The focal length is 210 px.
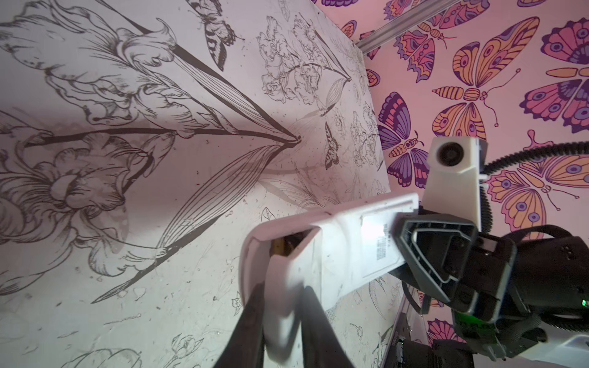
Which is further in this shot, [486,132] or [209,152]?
[486,132]

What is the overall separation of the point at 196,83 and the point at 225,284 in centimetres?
17.8

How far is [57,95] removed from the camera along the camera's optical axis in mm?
127

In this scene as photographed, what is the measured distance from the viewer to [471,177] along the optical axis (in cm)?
18.8

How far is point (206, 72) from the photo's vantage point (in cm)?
21.1

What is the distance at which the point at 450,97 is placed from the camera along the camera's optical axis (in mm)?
590

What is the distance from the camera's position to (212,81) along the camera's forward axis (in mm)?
214

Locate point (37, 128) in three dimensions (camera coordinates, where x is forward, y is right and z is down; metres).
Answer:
(0.118, -0.141, -0.028)

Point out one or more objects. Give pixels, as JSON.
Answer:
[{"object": "gold-banded battery", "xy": [278, 247]}]

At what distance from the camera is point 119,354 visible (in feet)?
0.424

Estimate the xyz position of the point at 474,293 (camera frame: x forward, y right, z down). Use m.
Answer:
(0.158, 0.147, 0.081)

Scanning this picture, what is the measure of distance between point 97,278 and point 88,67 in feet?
0.426

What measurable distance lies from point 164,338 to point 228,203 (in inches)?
4.21

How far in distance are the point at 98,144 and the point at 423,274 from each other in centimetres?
24.7

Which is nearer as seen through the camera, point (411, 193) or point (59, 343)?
point (59, 343)

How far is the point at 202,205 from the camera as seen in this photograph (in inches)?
7.30

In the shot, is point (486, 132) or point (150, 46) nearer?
point (150, 46)

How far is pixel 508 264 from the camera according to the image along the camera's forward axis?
0.523 feet
